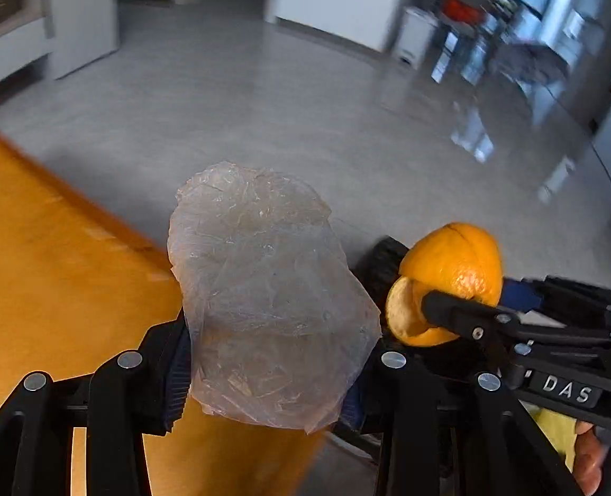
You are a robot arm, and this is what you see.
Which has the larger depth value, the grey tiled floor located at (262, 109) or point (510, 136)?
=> The farther one is point (510, 136).
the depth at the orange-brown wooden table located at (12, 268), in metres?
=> It's about 0.183 m away.
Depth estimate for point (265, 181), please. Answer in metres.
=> The camera is 0.114 m from point (265, 181).
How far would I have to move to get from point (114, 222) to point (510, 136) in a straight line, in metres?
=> The distance is about 2.080 m.
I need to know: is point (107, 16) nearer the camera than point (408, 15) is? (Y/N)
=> Y
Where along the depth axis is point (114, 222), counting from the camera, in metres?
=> I'd estimate 0.235 m.
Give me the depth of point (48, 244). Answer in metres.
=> It's roughly 0.206 m from the lens.
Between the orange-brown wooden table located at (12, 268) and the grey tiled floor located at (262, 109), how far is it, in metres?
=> It's about 1.079 m.
